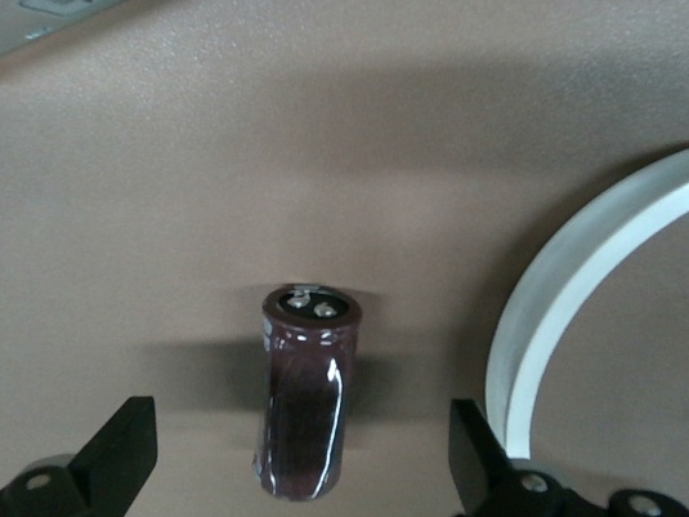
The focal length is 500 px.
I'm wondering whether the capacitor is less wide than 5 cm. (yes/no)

Yes

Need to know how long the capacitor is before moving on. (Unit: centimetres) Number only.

7

